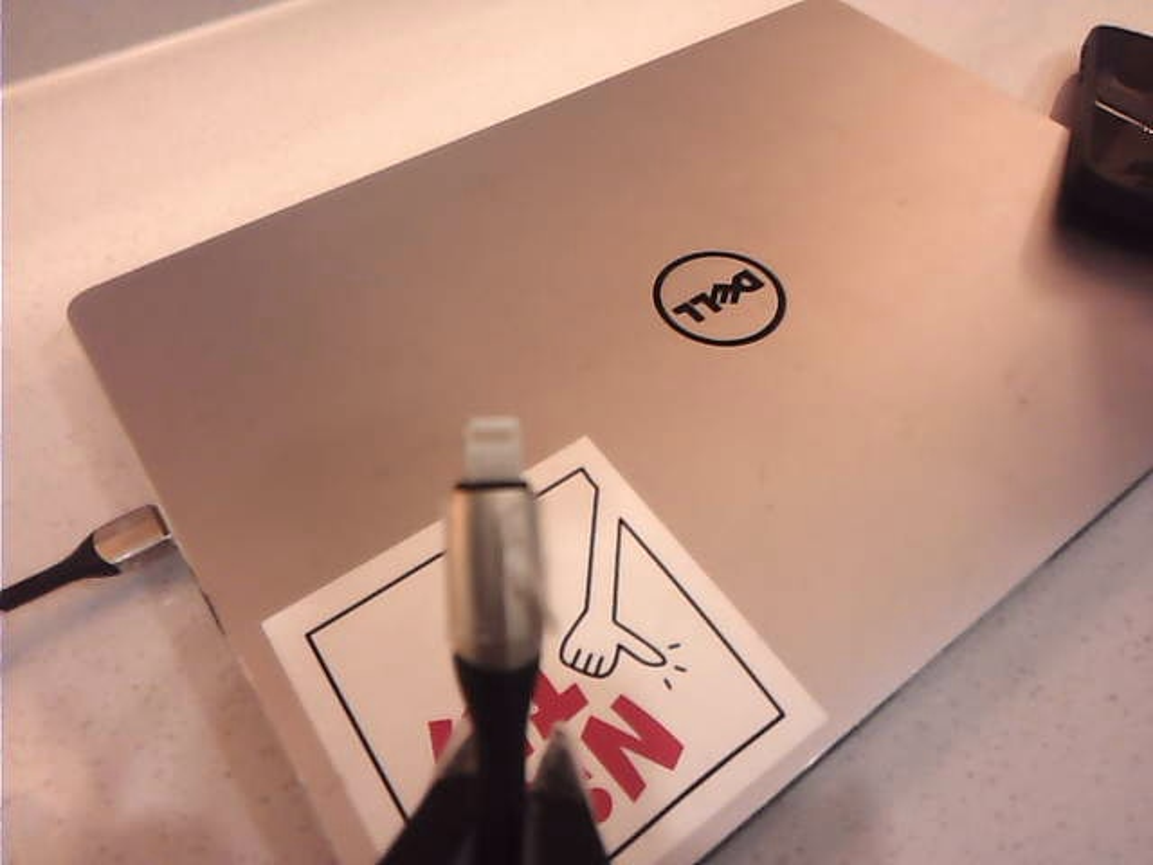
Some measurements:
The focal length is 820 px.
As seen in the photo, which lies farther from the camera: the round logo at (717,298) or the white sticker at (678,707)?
The round logo.
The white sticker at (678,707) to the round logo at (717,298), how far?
Approximately 4.9 inches.
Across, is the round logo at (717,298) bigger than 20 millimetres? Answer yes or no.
Yes.
